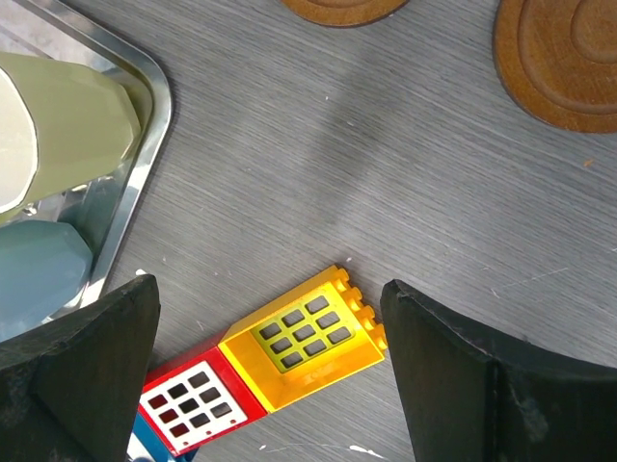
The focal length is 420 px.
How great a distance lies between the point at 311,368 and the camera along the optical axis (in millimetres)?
316

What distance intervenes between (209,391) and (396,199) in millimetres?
191

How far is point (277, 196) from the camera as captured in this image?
29.0 cm

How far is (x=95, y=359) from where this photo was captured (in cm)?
9.3

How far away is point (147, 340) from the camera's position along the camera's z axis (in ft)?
0.432

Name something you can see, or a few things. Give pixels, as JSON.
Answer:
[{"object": "pale yellow cup", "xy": [19, 126]}]

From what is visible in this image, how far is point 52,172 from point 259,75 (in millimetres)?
138

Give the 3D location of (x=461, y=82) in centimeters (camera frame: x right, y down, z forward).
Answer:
(8.7, -8.5, 24.6)

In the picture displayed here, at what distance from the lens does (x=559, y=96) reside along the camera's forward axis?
23.0cm

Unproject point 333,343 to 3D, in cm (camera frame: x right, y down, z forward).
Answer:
(1.8, 8.4, 31.1)

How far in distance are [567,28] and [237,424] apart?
0.319m

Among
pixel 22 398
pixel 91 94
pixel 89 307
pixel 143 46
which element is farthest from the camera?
pixel 143 46

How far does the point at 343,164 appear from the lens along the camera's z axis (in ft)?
0.899

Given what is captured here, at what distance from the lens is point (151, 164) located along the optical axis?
298 mm

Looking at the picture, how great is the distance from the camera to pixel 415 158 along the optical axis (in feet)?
0.865

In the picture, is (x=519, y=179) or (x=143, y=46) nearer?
(x=519, y=179)

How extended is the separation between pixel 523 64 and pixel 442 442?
0.208 m

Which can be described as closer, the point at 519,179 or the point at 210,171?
the point at 519,179
